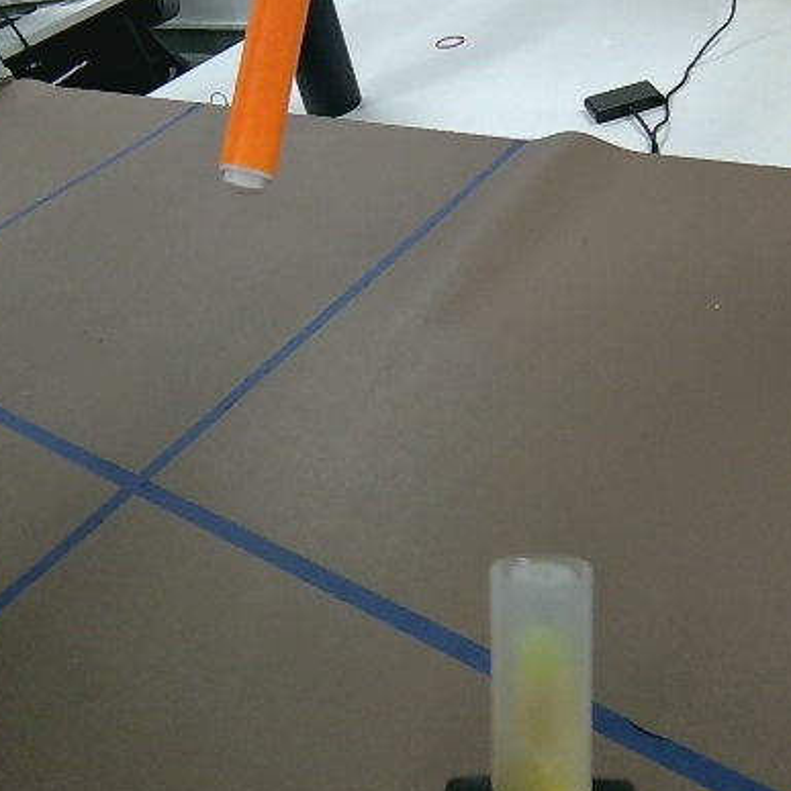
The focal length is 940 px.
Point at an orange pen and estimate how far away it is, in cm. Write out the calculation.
Pixel: (258, 121)
Edges: (248, 28), (300, 38)
Size in the image = √((300 − 248)² + (38 − 28)²) = 53 px
Physical size ≈ 1.5 cm
Distance from the camera = focal length × physical size ÷ size in the image = 940 × 1.5 ÷ 53 = 26.6 cm
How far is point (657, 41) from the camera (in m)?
1.113
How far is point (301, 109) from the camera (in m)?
1.163
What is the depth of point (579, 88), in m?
1.056
